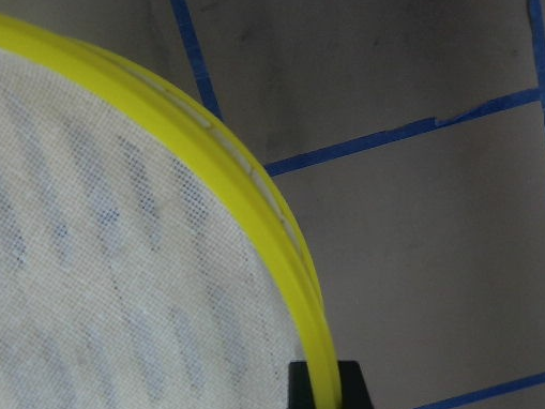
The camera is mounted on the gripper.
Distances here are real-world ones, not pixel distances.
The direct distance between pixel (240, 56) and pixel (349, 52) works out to 7.7 cm.
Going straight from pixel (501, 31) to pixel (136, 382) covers 33.0 cm.
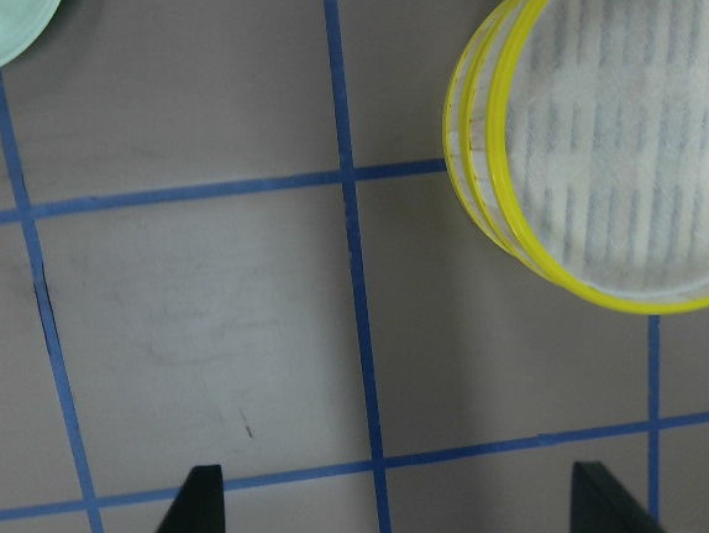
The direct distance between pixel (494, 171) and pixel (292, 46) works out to 18.7 cm.
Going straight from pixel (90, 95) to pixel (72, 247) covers 11.3 cm.
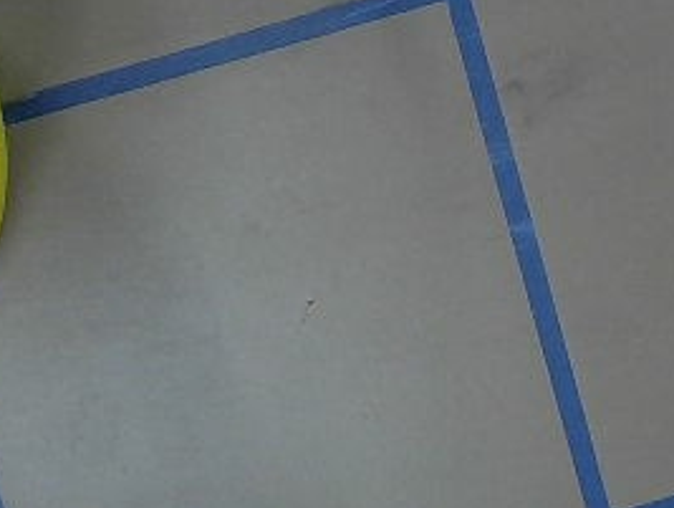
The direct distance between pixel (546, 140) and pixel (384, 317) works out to 10.0 cm.
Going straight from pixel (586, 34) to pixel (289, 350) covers 18.0 cm.
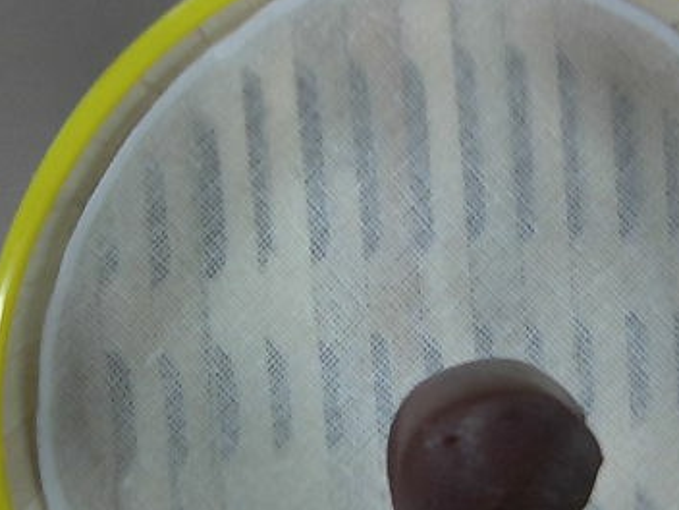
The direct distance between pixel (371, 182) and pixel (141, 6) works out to 13.4 cm.
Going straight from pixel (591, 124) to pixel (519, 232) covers 3.3 cm.
